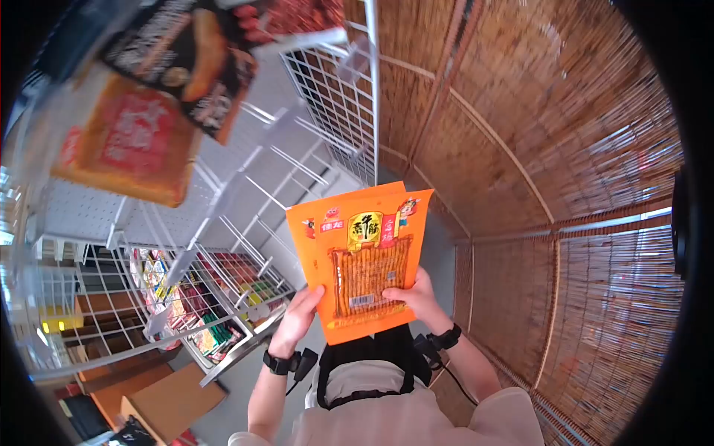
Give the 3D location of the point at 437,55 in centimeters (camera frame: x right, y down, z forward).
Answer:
(23.7, -41.7, 41.8)

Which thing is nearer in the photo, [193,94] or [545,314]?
[193,94]

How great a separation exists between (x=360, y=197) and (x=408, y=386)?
411mm

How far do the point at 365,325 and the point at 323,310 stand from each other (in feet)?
0.304

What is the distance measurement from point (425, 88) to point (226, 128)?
57.5cm

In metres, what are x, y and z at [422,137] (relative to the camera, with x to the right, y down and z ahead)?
(0.324, -0.349, 0.841)

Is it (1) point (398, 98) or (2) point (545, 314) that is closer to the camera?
(2) point (545, 314)

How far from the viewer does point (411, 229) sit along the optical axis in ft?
1.132

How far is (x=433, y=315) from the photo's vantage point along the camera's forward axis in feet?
1.223

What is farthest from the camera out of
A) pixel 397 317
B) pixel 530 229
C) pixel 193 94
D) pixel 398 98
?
pixel 398 98

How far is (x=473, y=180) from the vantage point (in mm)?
726

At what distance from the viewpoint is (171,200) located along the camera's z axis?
10.62 inches

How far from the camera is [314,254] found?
0.317 meters

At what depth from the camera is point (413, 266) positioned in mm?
378

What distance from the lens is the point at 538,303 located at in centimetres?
47.5

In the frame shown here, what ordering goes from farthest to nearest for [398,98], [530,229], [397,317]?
[398,98]
[530,229]
[397,317]

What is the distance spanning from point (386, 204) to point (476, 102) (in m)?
0.424

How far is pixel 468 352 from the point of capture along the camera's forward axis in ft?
1.129

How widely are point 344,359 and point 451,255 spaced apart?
3.977ft

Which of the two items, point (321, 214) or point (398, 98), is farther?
point (398, 98)

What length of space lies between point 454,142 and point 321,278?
628 mm

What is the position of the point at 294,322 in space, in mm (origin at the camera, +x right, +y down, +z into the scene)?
(-74, 153, 324)

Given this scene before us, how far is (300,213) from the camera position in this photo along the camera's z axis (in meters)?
0.297
